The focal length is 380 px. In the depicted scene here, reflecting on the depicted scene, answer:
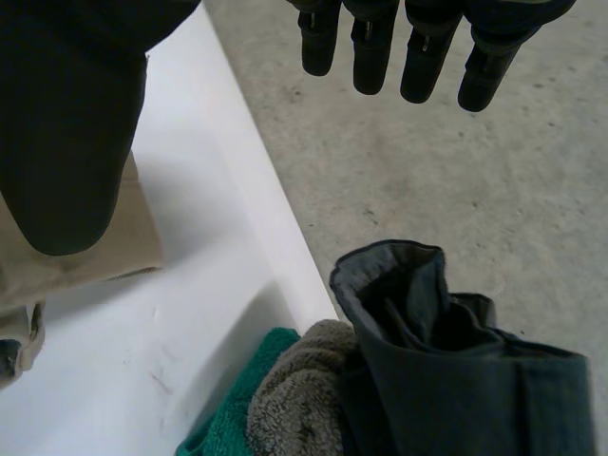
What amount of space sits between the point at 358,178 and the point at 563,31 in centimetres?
30.7

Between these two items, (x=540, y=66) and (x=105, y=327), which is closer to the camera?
(x=105, y=327)

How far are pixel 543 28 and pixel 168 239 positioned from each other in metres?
0.510

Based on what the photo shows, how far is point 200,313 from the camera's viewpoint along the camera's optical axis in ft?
0.863

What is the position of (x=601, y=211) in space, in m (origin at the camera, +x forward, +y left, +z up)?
(0.485, -0.394, 0.018)

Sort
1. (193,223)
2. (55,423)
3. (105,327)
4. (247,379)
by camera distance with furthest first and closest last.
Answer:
(193,223), (247,379), (105,327), (55,423)

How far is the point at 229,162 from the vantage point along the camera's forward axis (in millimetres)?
412

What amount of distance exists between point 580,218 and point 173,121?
0.517 meters

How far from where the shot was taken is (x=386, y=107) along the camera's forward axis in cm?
52.1

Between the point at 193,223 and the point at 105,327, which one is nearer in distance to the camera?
the point at 105,327

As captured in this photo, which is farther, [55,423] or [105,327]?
[105,327]

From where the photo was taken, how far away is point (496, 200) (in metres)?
0.511

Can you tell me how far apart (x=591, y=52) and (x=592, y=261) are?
26.7 cm

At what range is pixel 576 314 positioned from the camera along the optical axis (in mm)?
516

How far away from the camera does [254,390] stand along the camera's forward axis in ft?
0.729

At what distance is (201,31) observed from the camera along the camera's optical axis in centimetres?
49.4

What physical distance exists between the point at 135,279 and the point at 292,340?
0.151m

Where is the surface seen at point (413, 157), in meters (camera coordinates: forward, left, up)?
(0.525, -0.158, 0.095)

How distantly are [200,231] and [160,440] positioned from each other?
0.154m

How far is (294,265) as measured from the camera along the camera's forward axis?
487 millimetres

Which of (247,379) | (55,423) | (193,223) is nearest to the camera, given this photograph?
(55,423)

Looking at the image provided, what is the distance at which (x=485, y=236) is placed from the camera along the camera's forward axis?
524 mm

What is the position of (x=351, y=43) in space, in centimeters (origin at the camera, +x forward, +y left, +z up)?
(51.5, -6.9, 25.1)
